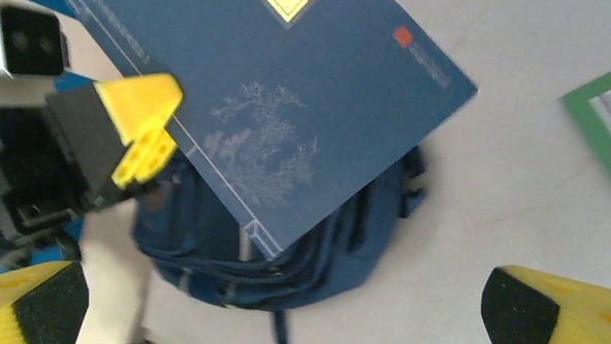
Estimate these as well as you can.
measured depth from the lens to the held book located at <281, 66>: 19 cm
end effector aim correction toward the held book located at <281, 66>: left: 0 cm and up: 2 cm
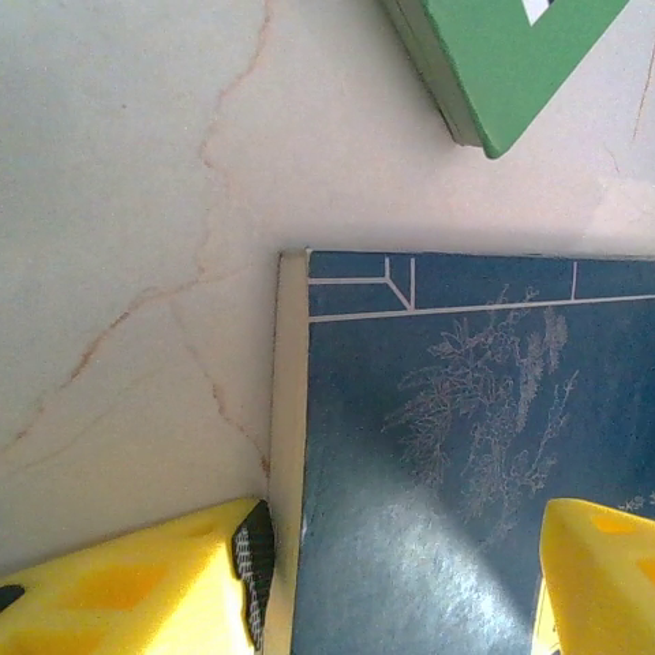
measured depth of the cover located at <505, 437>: 12 cm
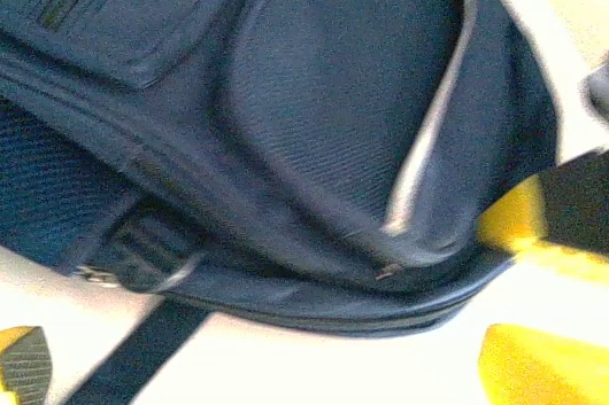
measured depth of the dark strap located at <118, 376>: 21 cm
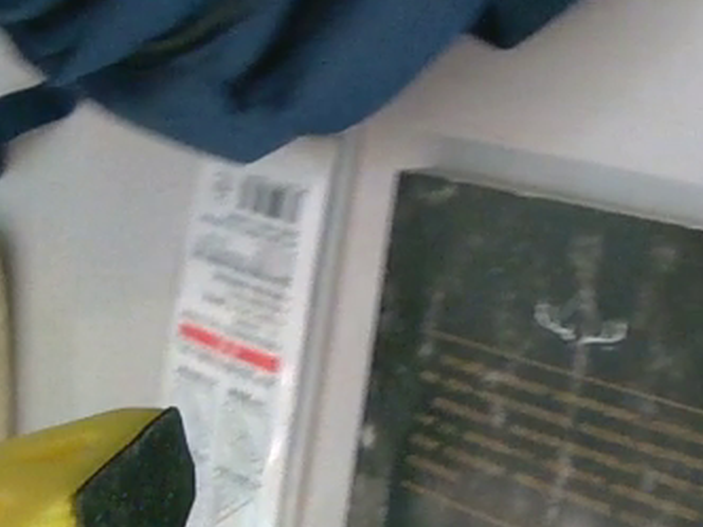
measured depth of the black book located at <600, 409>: 25 cm
